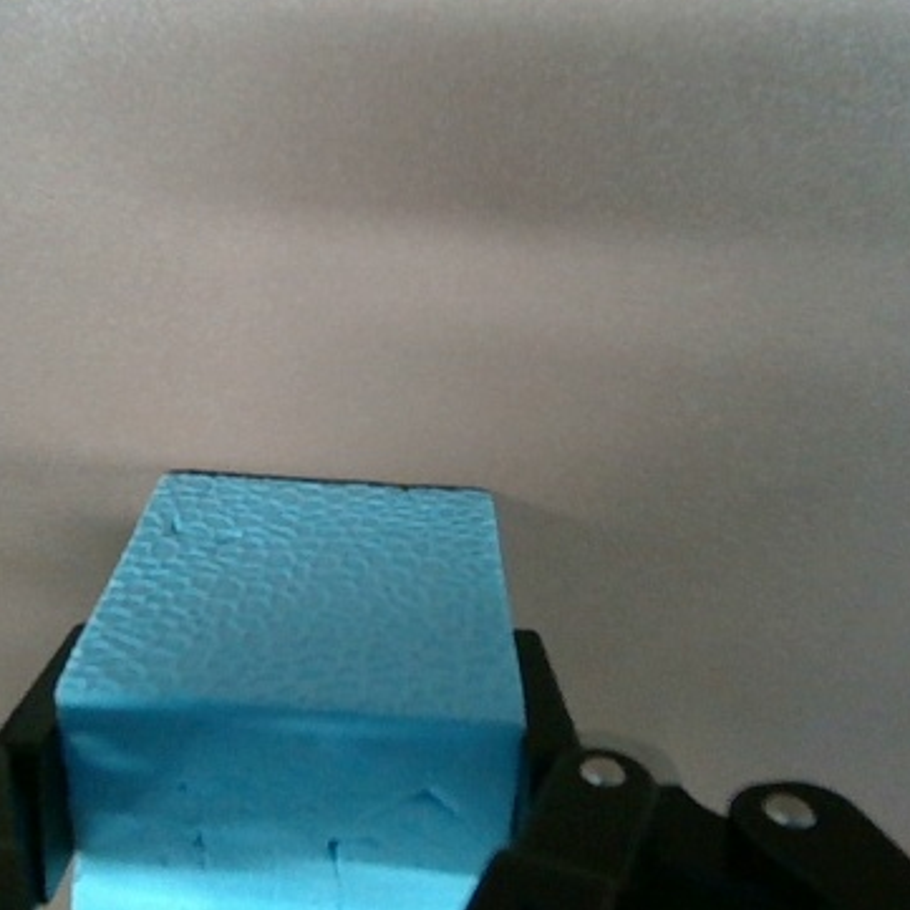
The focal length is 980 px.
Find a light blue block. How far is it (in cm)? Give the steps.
Pixel: (288, 696)
Endpoints: (59, 702), (520, 702)
Size in pixels = 520 − 59 = 461 px
Real size ≈ 6.0 cm
Depth = focal length × real size / size in pixels = 980 × 6.0 / 461 = 12.8 cm
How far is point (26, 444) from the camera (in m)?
0.174
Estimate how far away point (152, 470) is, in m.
0.175
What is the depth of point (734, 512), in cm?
17.3
